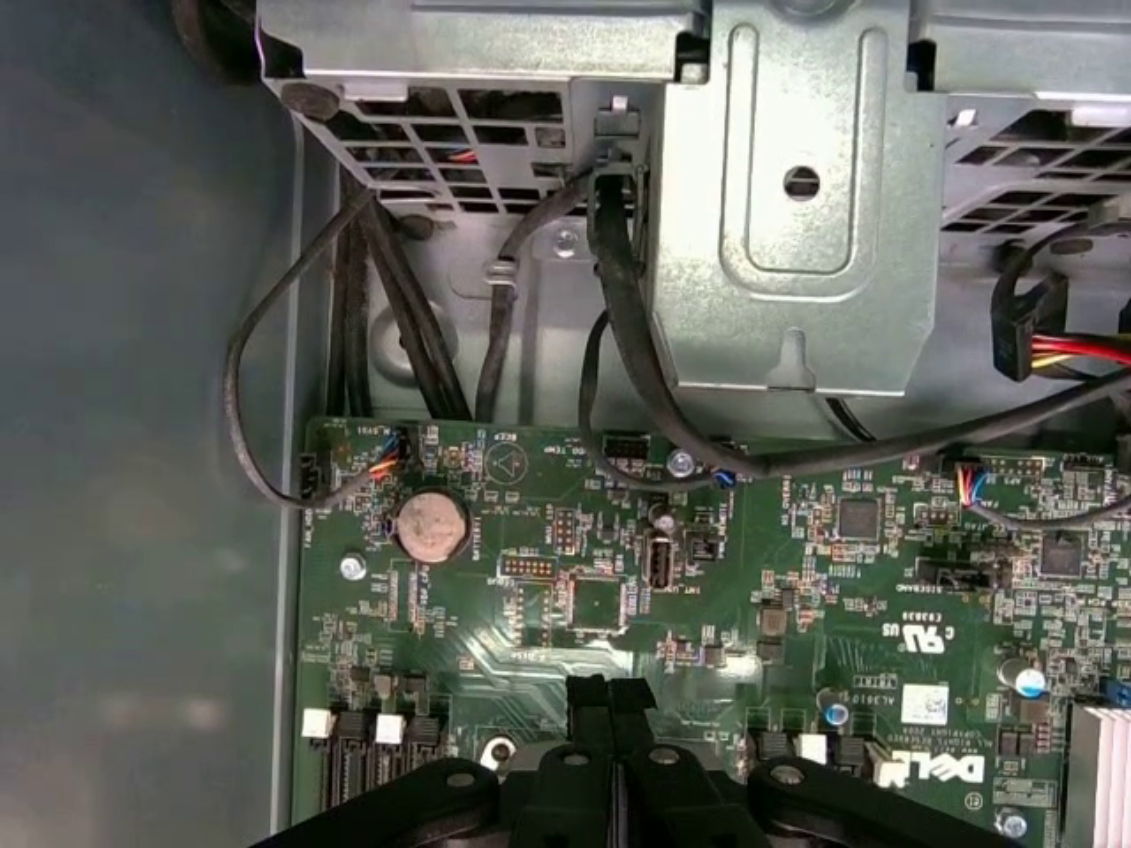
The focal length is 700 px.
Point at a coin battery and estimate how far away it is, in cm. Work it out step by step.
Pixel: (428, 523)
Edges: (405, 552), (459, 498)
Size in the image = √((459 - 405)² + (552 - 498)²) = 76 px
Actual size ≈ 2.2 cm
Depth = focal length × actual size / size in the image = 700 × 2.2 / 76 = 20.3 cm
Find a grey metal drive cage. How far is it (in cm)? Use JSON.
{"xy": [796, 175], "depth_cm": 12.0}
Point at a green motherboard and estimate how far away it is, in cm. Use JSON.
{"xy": [584, 608], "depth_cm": 20.4}
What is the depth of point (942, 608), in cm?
20.0
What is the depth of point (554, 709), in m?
0.205
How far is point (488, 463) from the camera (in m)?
0.204
